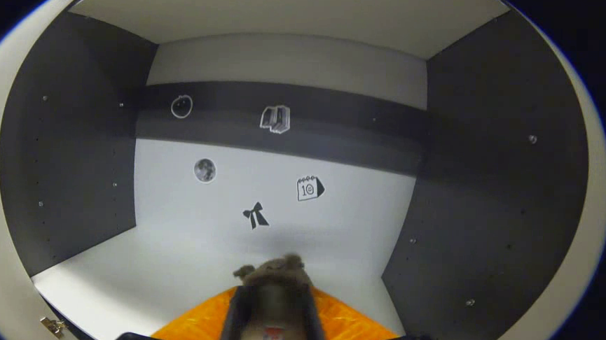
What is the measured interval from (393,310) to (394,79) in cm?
39.5

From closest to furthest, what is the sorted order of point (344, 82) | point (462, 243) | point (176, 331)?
point (176, 331) < point (462, 243) < point (344, 82)

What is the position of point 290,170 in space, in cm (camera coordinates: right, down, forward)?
(-1.8, 0.0, 32.6)

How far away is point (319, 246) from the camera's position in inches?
13.22

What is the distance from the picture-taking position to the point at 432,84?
28.4 centimetres

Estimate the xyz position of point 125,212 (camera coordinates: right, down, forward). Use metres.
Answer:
(-0.332, 0.081, 0.316)

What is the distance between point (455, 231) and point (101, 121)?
1.657 feet

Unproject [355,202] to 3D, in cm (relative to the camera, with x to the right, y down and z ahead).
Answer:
(8.0, 5.4, 32.8)

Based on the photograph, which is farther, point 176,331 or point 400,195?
point 400,195

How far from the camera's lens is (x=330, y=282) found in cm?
32.3

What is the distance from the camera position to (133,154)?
1.074ft

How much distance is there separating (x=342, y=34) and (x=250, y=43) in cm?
15.0

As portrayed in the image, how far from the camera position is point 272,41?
1.014 ft

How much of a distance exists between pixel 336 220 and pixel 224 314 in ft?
0.844

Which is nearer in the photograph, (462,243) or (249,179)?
(462,243)

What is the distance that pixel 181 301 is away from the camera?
0.197m

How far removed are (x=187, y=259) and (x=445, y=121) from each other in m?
0.460

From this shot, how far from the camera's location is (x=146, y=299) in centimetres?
17.5

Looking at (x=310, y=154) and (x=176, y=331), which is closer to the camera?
(x=176, y=331)

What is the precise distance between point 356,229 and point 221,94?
1.055 feet

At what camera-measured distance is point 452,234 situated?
0.198 m

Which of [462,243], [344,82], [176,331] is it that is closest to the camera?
[176,331]

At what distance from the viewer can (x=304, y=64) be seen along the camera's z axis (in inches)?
12.27
